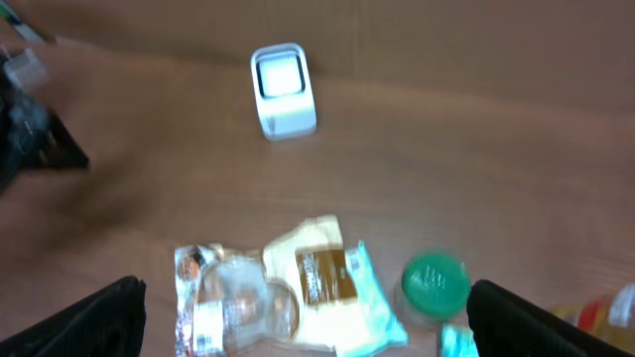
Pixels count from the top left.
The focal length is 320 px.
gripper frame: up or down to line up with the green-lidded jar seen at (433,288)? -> Down
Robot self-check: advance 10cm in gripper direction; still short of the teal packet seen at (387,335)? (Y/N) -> Y
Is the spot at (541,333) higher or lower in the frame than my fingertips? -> Lower
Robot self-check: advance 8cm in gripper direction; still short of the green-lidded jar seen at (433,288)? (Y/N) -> Y
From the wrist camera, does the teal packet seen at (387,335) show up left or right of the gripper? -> Right
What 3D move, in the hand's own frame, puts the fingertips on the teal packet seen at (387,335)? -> Right by 7.9cm; down by 23.6cm; forward by 17.9cm
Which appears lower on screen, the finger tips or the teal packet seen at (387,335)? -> The teal packet seen at (387,335)
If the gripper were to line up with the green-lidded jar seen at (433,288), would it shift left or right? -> Right
